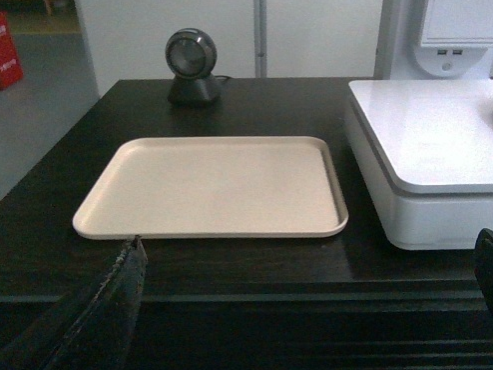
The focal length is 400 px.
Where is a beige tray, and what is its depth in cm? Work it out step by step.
Location: (164, 186)
Opposite edges: (91, 189), (338, 186)
Apparent size = sqrt((338 - 91)^2 + (189 - 186)^2) = 247 px
Physical size ≈ 30.2 cm
Depth = focal length * physical size / apparent size = 400 * 30.2 / 247 = 48.9 cm
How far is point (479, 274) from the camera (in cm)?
9.9
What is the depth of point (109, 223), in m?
0.45
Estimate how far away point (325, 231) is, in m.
0.42
